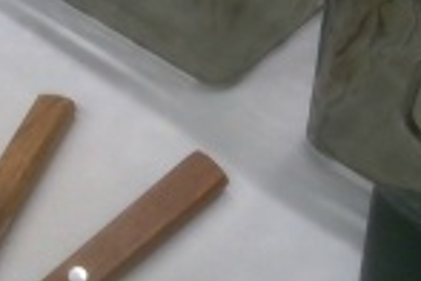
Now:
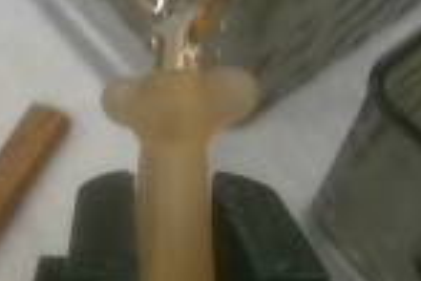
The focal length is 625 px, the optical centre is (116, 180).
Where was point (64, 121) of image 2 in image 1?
[70, 105]
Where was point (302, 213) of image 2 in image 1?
[300, 145]
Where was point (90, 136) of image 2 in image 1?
[95, 117]
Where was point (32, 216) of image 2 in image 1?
[52, 188]
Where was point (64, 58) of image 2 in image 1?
[62, 65]
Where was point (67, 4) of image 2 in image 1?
[58, 26]
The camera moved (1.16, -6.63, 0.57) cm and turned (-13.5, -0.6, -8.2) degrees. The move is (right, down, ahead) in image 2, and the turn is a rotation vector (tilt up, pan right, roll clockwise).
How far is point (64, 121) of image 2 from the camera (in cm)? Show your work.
Same point in image 1: (70, 105)
Lens distortion: small
Corrected for the turn = (70, 105) rotated by (13.5, 0.6, 8.2) degrees = (97, -57)
Parallax in y = -57 - 121 = -178 px
Pixels from centre = -57 - 180 = -237 px
Depth = (focal length * move down - pixels from centre * move ahead) / parallax = (625 * (-6.63) - (-237) * 0.57) / (-178) = (-4143.75 - (-135.09)) / (-178) = -4008.66 / (-178) = 22.5 cm
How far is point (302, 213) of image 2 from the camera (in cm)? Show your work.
Same point in image 1: (300, 145)
Lens distortion: small
Corrected for the turn = (300, 145) rotated by (13.5, 0.6, 8.2) degrees = (328, 21)
Parallax in y = 21 - 213 = -192 px
Pixels from centre = 21 - 180 = -159 px
Depth = (focal length * move down - pixels from centre * move ahead) / parallax = (625 * (-6.63) - (-159) * 0.57) / (-192) = (-4143.75 - (-90.63)) / (-192) = -4053.12 / (-192) = 21.1 cm
